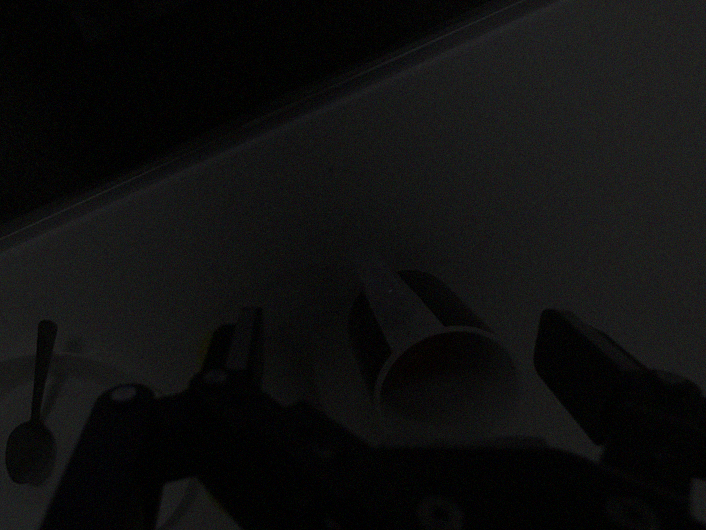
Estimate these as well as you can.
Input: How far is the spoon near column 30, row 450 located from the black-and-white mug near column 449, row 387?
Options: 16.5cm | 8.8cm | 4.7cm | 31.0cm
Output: 31.0cm
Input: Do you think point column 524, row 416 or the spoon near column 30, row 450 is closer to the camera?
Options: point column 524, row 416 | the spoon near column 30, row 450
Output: the spoon near column 30, row 450
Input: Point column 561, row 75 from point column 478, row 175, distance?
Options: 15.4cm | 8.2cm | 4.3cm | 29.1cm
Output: 8.2cm
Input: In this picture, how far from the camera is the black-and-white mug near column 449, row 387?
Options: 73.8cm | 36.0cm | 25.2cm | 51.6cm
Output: 36.0cm
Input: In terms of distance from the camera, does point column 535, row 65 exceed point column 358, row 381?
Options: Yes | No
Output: No
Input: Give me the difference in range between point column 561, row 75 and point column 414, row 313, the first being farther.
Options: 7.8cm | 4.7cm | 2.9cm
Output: 4.7cm
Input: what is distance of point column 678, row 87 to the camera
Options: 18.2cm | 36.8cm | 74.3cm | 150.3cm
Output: 36.8cm
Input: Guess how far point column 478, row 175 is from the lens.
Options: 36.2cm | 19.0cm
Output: 36.2cm
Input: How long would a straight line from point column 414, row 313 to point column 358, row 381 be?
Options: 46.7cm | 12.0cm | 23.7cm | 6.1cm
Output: 12.0cm
